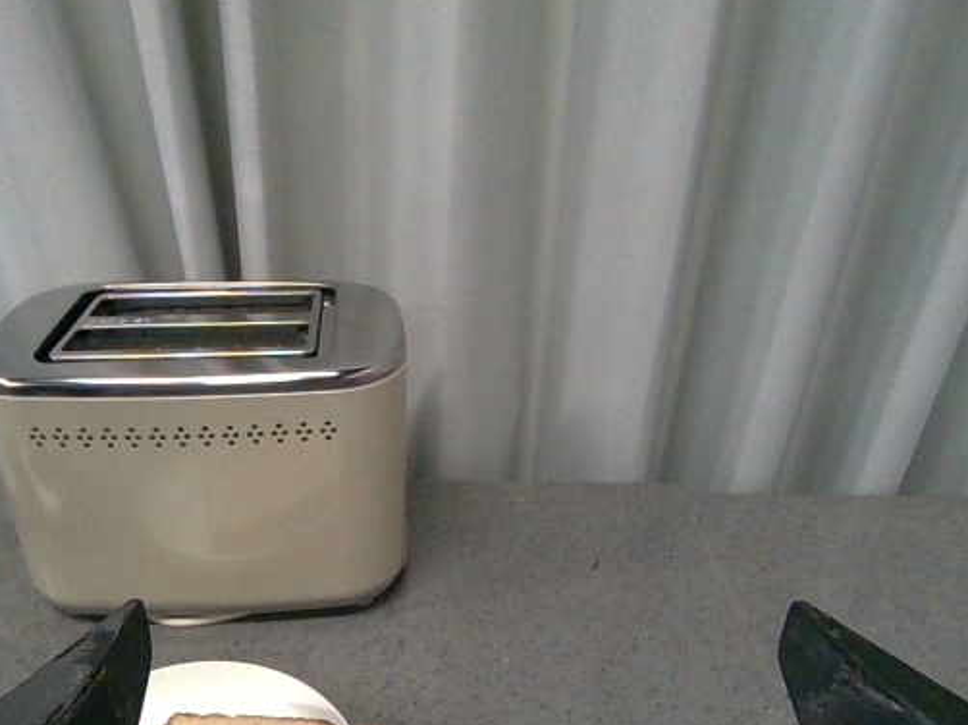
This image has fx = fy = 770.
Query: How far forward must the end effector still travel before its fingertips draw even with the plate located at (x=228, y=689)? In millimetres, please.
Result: 236 millimetres
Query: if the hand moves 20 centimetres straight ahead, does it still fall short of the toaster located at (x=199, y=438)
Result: yes
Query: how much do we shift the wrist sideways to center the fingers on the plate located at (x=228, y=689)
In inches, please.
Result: 3.9 inches to the left
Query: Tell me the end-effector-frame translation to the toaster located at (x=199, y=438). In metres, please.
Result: 0.111 metres to the left, 0.136 metres down and 0.290 metres forward
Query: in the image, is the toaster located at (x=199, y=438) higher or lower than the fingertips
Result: higher
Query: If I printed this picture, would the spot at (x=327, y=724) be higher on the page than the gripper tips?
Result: no
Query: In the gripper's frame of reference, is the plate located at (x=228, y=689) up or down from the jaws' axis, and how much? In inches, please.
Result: 10.6 inches down
